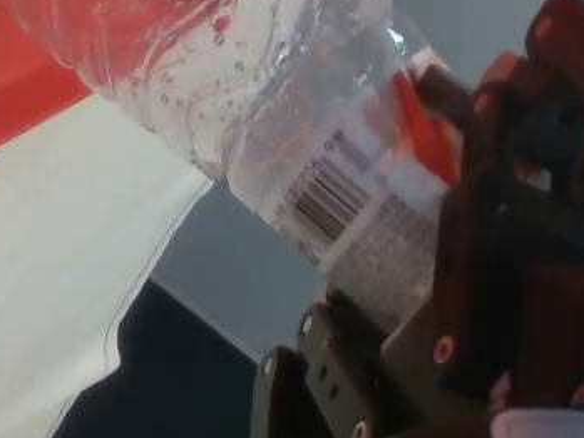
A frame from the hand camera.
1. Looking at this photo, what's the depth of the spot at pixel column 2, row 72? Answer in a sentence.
The scene depth at the spot at pixel column 2, row 72 is 334 millimeters.
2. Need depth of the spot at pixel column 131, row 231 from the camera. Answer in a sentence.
Seen from the camera, the spot at pixel column 131, row 231 lies at a depth of 681 millimeters.
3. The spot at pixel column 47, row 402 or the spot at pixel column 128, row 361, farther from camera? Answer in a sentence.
Between the spot at pixel column 128, row 361 and the spot at pixel column 47, row 402, the one that lies farther from the camera is the spot at pixel column 128, row 361.
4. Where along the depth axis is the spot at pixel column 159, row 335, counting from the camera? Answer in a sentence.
The depth of the spot at pixel column 159, row 335 is 1186 millimeters.
